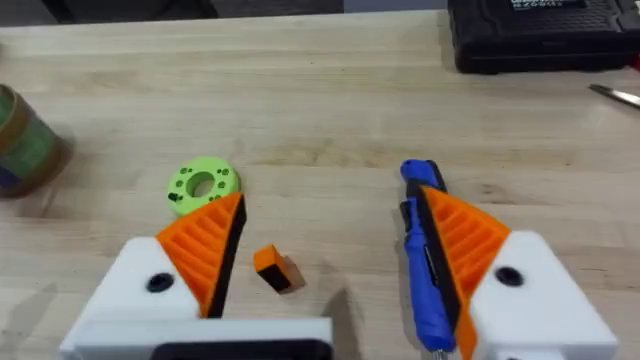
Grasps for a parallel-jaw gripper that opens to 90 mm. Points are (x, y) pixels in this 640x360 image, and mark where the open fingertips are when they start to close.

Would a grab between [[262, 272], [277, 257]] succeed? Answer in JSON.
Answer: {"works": false, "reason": "too_narrow"}

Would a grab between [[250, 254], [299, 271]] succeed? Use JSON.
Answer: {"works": true}

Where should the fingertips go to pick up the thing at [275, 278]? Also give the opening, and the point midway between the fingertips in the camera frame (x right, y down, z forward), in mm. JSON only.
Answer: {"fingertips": [[250, 272], [294, 259]], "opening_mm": 45, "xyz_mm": [-51, 90, 360]}

